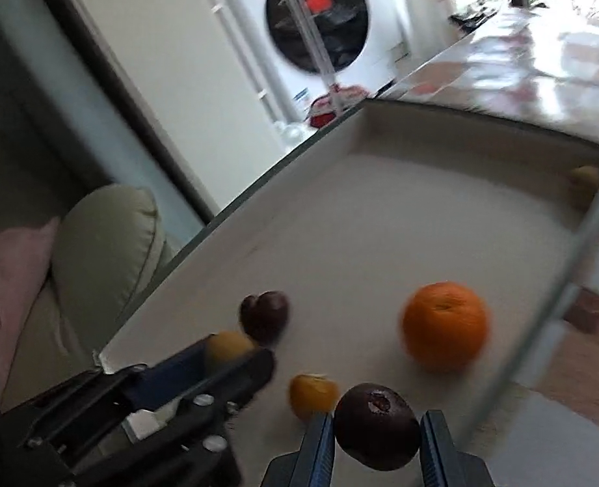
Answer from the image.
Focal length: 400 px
Estimate the distance from the camera to the spot at pixel x=472, y=388. I need it in cm. 15.3 centimetres
How far off is the spot at pixel x=334, y=83 from whoever took this picture in cm? 125.9 centimetres
Tell which is farther away: the spot at pixel x=272, y=172 or the spot at pixel x=593, y=25. the spot at pixel x=593, y=25
Relative to the camera, is the spot at pixel x=274, y=147 farther off than the spot at pixel x=106, y=75? yes
How far does the spot at pixel x=427, y=96 lie from the point of view of this shot in cm? 36.4 centimetres
